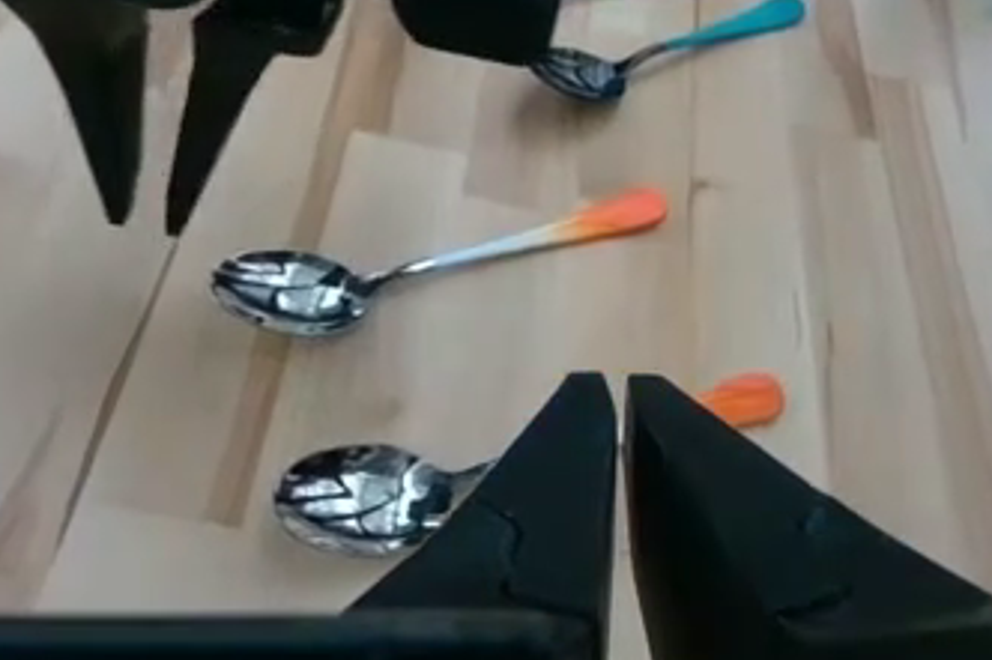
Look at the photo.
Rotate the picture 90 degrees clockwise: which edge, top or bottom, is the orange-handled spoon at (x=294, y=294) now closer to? top
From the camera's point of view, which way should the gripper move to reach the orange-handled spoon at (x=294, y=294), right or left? left
